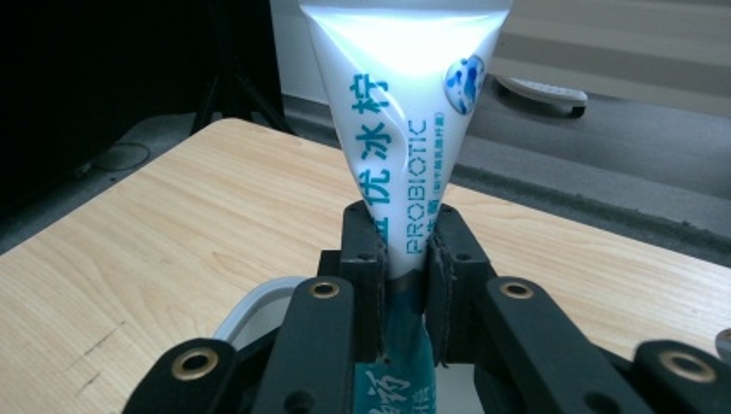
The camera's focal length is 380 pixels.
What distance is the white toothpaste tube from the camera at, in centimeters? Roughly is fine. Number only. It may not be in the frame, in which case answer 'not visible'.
8

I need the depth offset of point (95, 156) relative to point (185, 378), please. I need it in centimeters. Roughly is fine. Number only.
129

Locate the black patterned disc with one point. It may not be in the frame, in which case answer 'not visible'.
not visible

